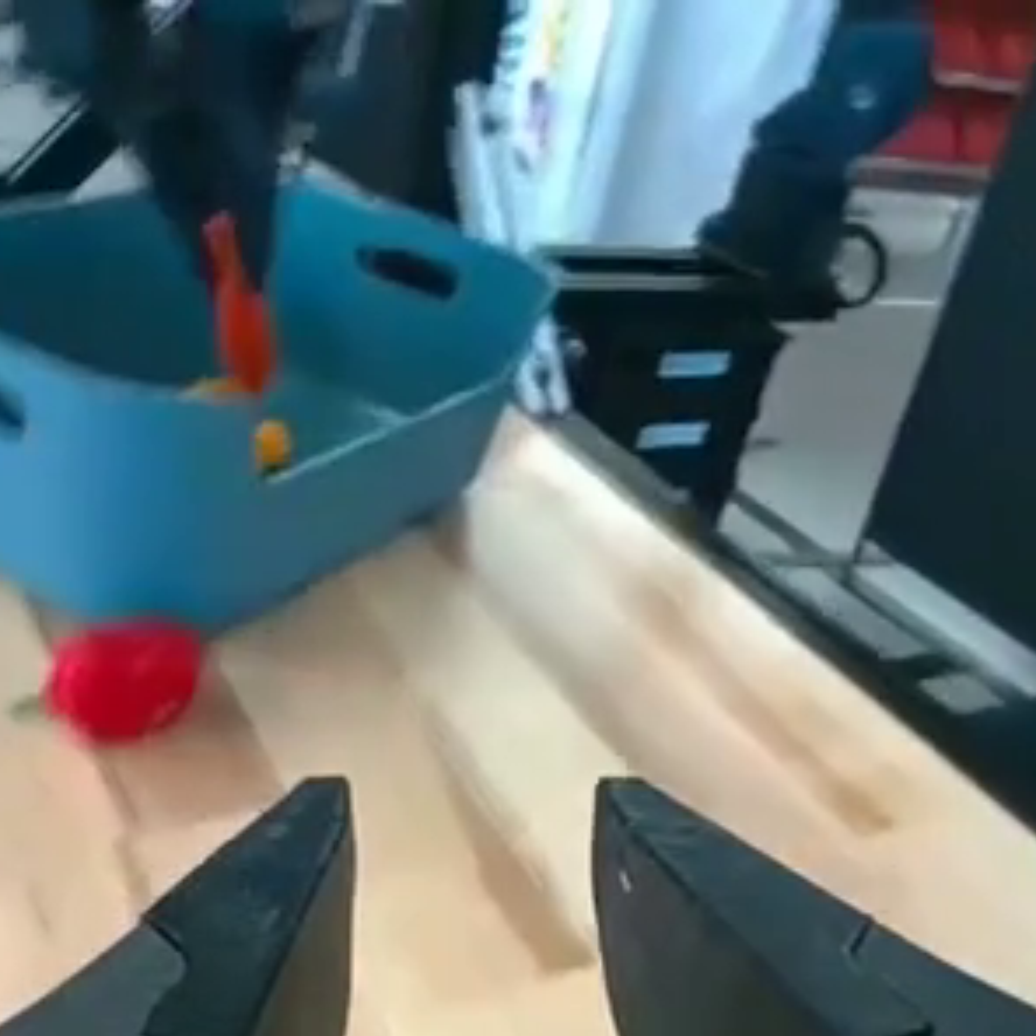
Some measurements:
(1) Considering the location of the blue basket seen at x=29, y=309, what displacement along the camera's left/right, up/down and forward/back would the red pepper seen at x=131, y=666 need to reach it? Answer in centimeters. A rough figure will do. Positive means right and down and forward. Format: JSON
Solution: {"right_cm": -6, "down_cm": -11, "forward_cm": 10}
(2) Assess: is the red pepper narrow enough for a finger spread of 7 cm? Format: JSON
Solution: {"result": true}
